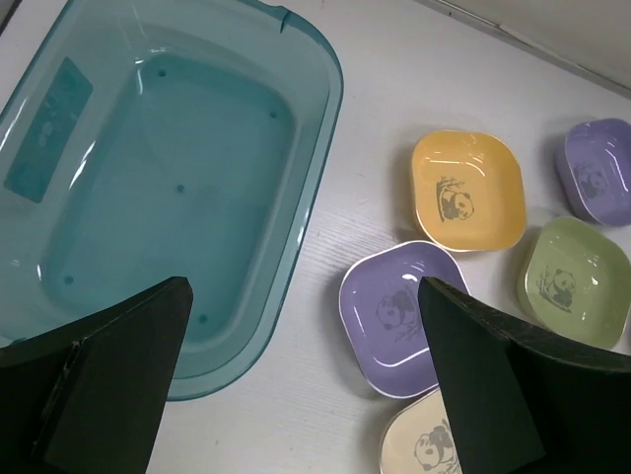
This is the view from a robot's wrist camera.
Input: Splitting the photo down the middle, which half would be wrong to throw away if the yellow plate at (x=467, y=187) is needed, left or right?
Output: Right.
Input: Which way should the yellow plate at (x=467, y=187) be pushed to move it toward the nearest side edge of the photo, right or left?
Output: Right.
